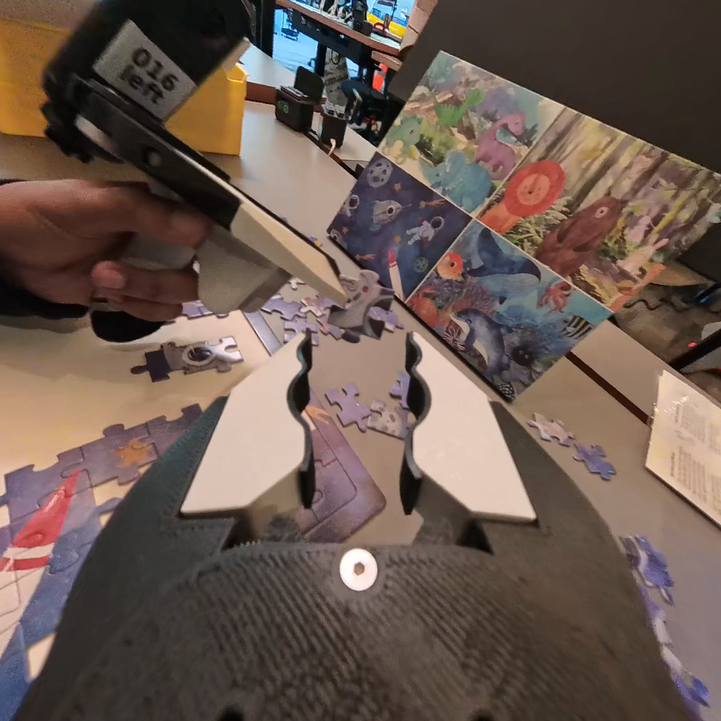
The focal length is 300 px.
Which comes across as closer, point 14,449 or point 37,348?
point 14,449

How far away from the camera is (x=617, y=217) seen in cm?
25.0

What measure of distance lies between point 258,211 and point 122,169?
1.180ft

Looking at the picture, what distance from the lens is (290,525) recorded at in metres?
0.06

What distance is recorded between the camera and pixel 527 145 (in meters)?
0.28

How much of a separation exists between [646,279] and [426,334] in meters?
0.18

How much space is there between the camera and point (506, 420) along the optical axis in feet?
0.28

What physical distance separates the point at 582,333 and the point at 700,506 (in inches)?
7.65

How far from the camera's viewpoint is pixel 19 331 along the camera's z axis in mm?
206

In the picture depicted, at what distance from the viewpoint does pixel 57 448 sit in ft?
0.56

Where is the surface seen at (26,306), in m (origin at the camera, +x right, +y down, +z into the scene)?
(-0.196, -0.031, 0.178)

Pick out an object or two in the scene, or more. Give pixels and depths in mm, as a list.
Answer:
- partly joined space-themed puzzle [78, 468]: 167 mm
- upright illustrated puzzle box [507, 234]: 292 mm

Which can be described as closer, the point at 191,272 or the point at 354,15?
the point at 191,272

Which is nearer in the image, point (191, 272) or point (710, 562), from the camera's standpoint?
point (191, 272)

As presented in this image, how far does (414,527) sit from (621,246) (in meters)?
0.28

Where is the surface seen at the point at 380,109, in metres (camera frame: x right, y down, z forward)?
(0.163, -2.031, 2.448)

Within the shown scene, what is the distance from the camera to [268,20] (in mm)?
1209

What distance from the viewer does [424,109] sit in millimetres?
328
